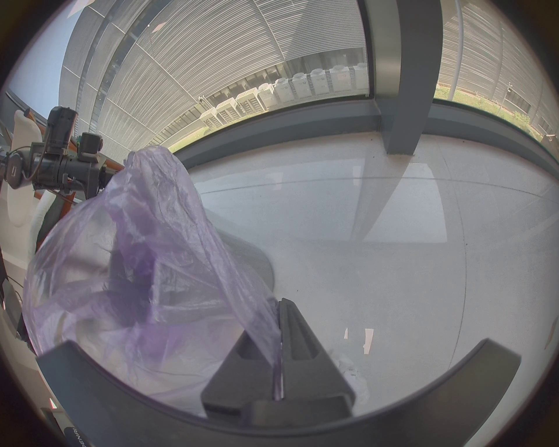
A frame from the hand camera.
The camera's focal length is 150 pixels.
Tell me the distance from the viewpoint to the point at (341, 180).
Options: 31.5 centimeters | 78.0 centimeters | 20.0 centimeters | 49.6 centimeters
31.5 centimeters
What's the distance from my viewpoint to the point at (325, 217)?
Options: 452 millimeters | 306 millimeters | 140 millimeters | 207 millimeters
306 millimeters
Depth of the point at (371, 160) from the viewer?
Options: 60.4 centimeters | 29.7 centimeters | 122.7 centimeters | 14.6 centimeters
29.7 centimeters
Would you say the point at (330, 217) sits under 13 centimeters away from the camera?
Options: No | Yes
No
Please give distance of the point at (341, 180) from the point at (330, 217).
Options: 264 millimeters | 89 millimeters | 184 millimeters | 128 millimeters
89 millimeters
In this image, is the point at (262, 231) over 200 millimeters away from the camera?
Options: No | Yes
Yes
